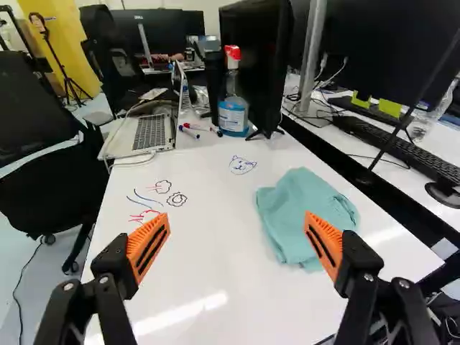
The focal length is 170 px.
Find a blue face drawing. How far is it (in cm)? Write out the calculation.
Pixel: (241, 165)
Endpoints: (229, 162), (252, 170)
Apparent span = √((252 − 229)² + (170 − 162)²) = 24 px
Physical span ≈ 7.3 cm
Distance from the camera = focal length × physical span / apparent span = 170 × 7.3 / 24 = 51.7 cm
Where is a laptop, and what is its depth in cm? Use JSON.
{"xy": [144, 134], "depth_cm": 62.8}
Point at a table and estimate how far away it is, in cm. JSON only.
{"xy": [215, 266], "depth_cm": 29.3}
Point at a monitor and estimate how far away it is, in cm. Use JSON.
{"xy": [251, 64], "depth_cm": 51.6}
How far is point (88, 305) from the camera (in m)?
0.10
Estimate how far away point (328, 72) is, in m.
0.67
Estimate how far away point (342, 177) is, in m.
0.51
